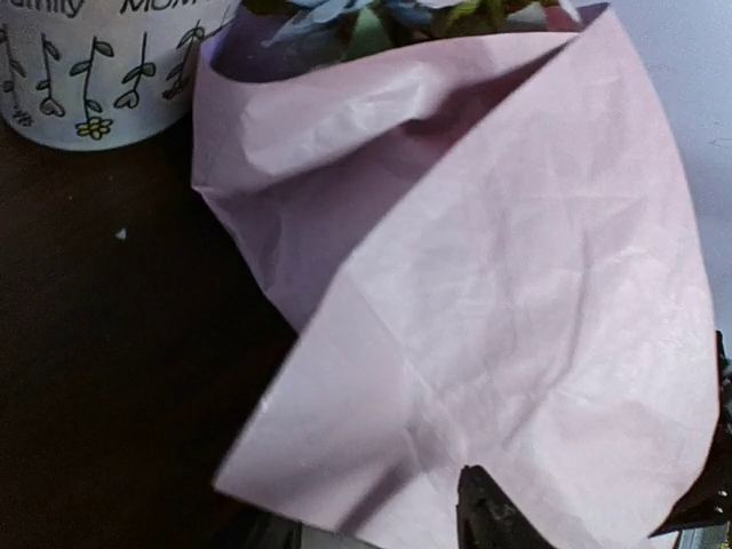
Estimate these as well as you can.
### Distance from the jaw tips to the white mug near <104, 80> along the approach axis?
(a) 1.1 cm
(b) 2.3 cm
(b)

### Could you tell me the side and height adjustment to line the gripper up with the white mug near <104, 80>?
(a) right: 7.1 cm and up: 10.5 cm
(b) left: 7.1 cm and down: 10.5 cm
(c) left: 7.1 cm and up: 10.5 cm
(d) right: 7.1 cm and down: 10.5 cm
(c)

